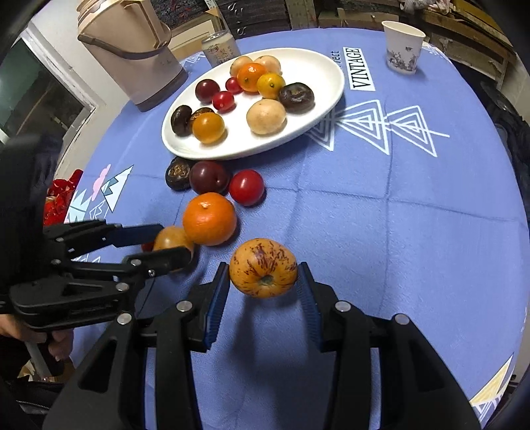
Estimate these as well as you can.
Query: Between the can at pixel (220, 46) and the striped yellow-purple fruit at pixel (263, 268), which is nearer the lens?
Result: The striped yellow-purple fruit
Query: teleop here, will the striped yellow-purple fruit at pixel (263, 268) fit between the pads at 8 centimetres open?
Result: Yes
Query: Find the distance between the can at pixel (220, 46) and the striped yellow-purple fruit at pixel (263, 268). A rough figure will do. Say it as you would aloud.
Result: Thirty-eight centimetres
